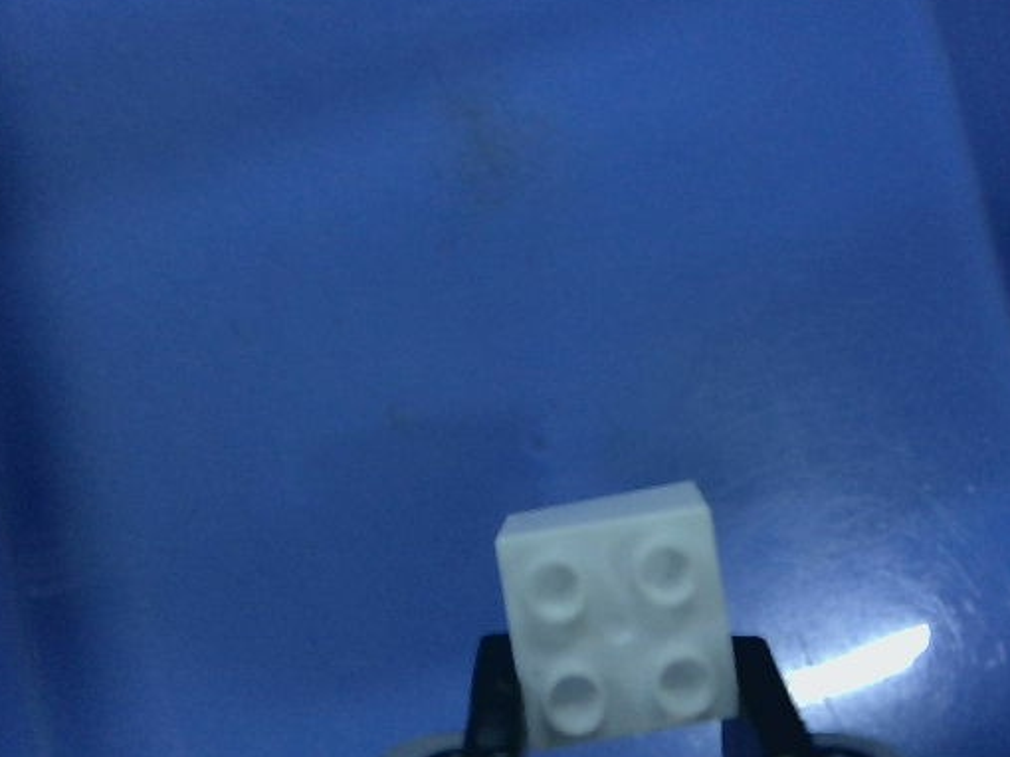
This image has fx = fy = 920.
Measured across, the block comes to 0.034 meters.
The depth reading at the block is 0.147 meters.
